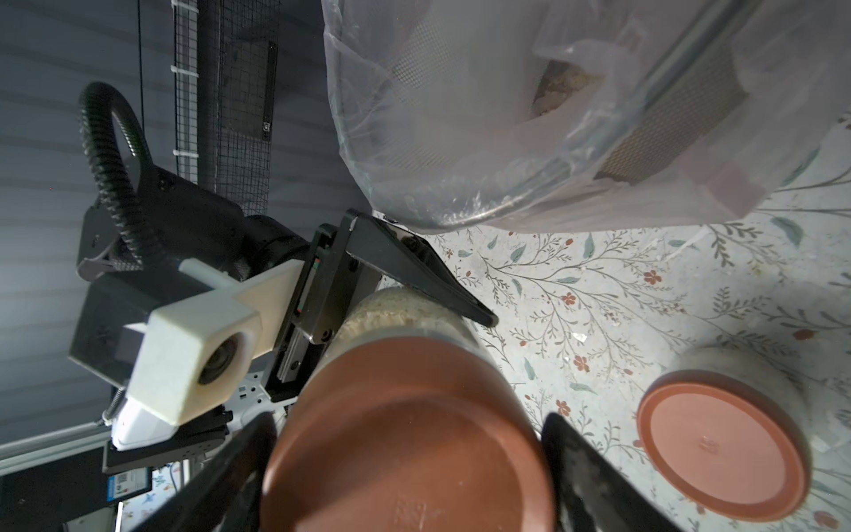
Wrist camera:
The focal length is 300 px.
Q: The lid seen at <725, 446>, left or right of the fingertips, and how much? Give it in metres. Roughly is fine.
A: Right by 0.20 metres
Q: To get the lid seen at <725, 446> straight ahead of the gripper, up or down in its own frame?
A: Down
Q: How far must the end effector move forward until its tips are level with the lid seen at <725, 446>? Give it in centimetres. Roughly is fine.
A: Around 6 centimetres
